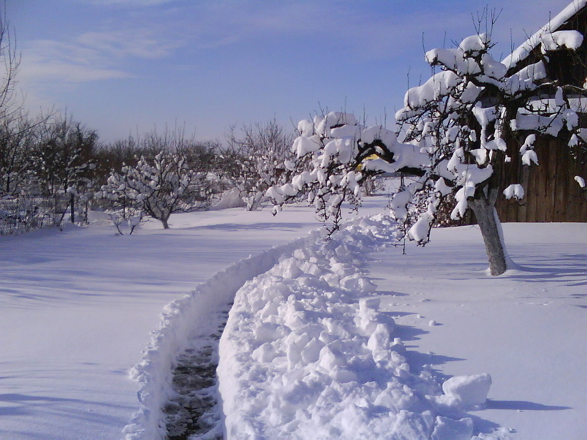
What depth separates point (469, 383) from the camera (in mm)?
3164

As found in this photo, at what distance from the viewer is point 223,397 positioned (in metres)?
4.07

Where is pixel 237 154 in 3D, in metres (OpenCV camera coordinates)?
(-3.47, -4.05, 28.25)

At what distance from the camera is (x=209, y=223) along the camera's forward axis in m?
17.7

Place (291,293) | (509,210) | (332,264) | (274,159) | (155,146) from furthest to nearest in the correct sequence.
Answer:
1. (274,159)
2. (155,146)
3. (509,210)
4. (332,264)
5. (291,293)

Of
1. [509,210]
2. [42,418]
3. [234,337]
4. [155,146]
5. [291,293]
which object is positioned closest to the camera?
[42,418]

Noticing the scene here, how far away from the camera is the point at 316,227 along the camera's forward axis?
14.4 m

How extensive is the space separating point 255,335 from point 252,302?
3.83ft

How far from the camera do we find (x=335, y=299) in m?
5.89

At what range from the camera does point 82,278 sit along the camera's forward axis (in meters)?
7.44

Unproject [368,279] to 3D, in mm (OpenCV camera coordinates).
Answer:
(1160, 914, 7000)

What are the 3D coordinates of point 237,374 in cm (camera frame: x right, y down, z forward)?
(-52, 142, 418)

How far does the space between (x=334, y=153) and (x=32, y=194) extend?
15668 mm

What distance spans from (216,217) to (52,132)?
33.4 ft

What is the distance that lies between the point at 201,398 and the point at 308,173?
3166 mm

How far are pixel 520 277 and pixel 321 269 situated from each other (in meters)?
3.01

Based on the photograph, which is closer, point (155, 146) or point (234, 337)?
point (234, 337)

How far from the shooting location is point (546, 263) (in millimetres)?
7145

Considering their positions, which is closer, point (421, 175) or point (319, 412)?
point (319, 412)

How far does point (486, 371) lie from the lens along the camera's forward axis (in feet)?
11.8

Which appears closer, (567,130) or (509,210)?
(567,130)

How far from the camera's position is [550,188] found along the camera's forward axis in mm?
11500

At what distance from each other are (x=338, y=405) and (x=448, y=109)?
15.6 feet
